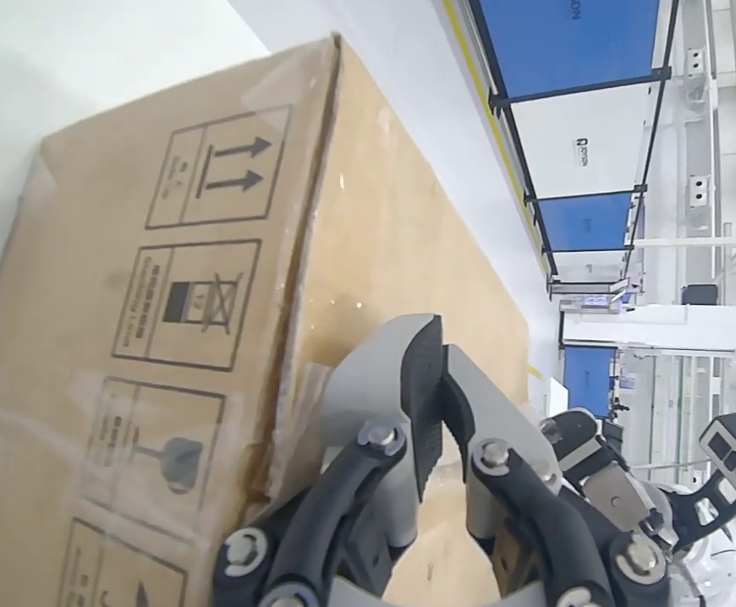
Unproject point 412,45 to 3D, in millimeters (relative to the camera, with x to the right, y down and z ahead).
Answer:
(192, -1113, 1826)

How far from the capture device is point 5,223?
0.185 metres

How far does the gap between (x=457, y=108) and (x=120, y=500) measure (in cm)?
252.8

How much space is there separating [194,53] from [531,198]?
3987 millimetres

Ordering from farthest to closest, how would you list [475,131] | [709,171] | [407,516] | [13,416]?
[709,171] → [475,131] → [13,416] → [407,516]

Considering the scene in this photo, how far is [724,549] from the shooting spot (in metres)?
0.300

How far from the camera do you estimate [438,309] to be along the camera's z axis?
0.170 meters

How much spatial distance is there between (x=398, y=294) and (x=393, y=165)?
1.66 inches

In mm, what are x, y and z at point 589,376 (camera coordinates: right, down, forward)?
(3423, 1117, 5775)

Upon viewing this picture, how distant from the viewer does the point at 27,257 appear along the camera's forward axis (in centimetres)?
16.6

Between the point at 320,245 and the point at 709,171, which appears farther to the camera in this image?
the point at 709,171

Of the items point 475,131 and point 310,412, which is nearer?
point 310,412

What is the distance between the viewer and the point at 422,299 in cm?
15.5

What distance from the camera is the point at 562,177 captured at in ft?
11.337

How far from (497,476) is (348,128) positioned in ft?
0.313

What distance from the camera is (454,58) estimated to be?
2241mm

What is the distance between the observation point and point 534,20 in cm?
221.0

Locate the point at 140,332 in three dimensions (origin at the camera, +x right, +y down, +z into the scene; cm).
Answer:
(-6.1, 0.8, 11.7)

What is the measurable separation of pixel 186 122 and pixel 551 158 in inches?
143.93

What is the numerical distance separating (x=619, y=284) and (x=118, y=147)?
17.974ft

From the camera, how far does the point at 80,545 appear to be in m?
0.108

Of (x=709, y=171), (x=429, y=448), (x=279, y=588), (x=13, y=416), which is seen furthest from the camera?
(x=709, y=171)
